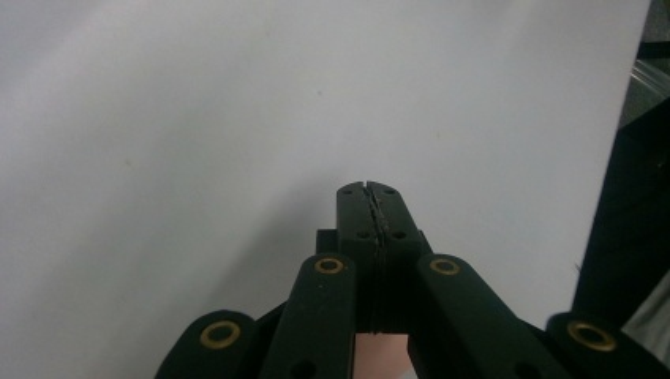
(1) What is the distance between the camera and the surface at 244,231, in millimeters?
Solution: 122 mm or so.
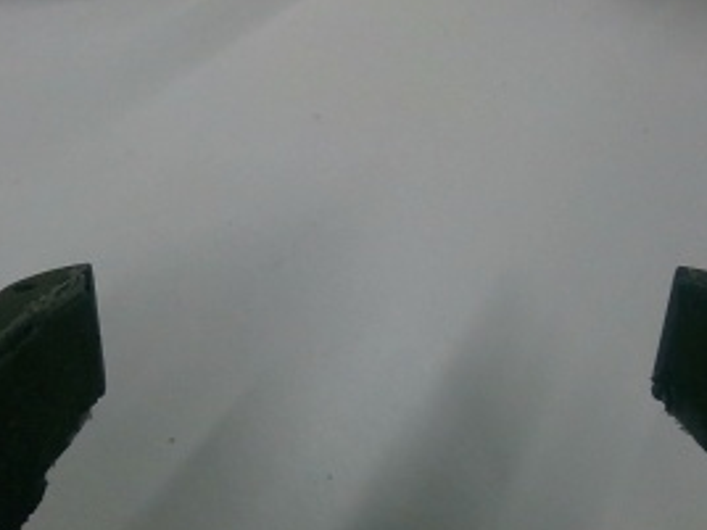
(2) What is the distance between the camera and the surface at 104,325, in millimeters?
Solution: 137 mm or so.
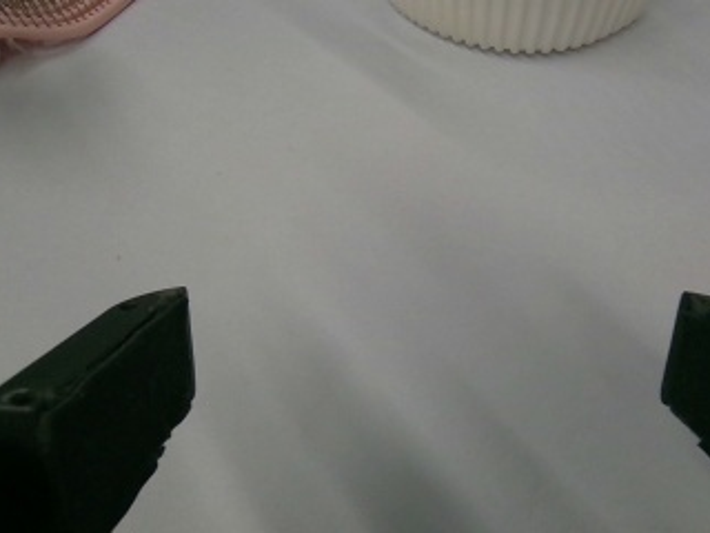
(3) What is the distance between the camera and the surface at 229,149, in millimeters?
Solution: 216 mm or so.
